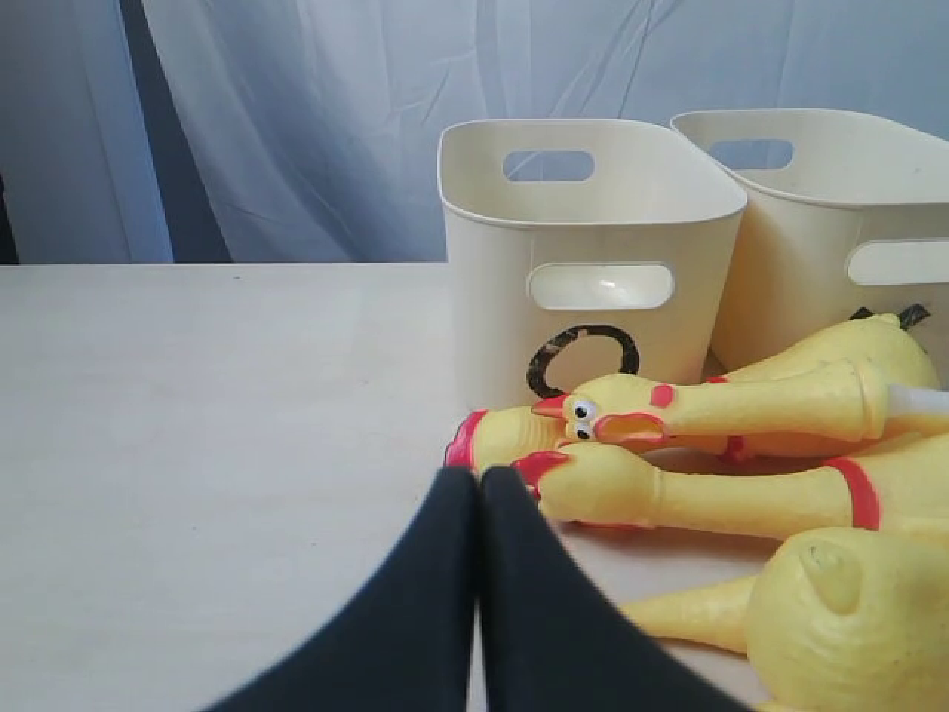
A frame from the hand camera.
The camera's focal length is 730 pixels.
The distance from the fingertips to the chicken heads at pixel [616, 417] is 25 centimeters.
